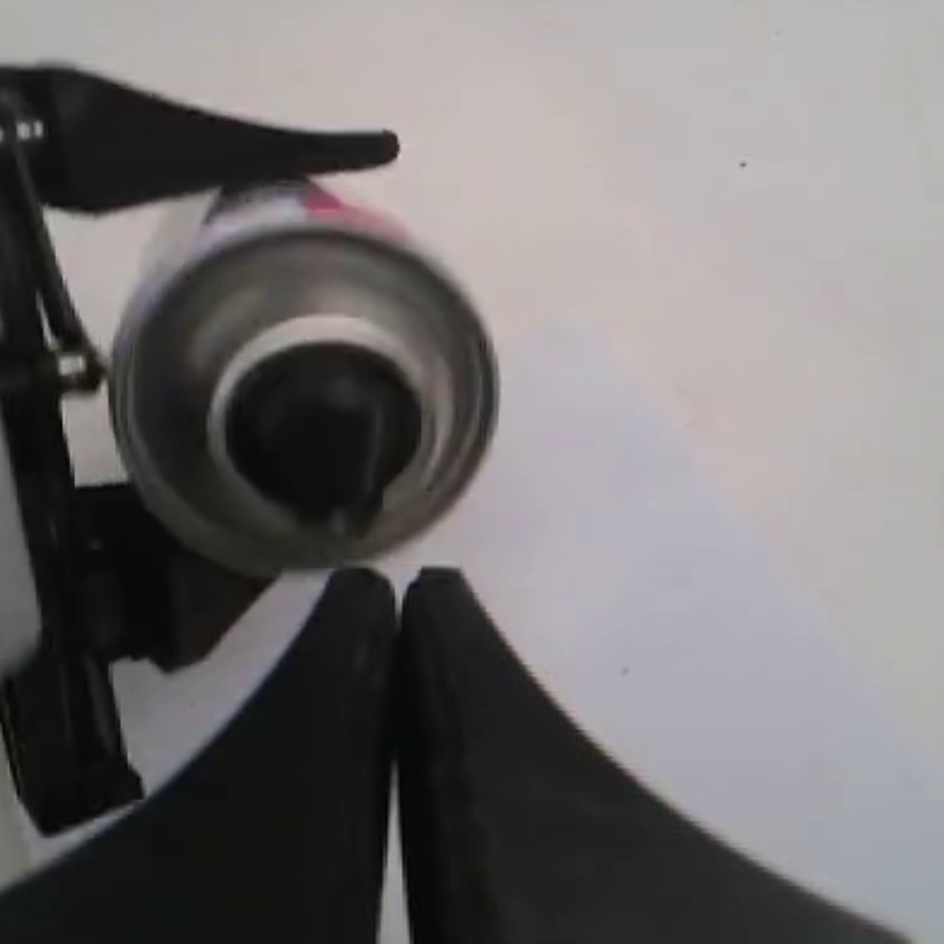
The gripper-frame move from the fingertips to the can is 13 mm to the left, 7 mm up and 74 mm forward.
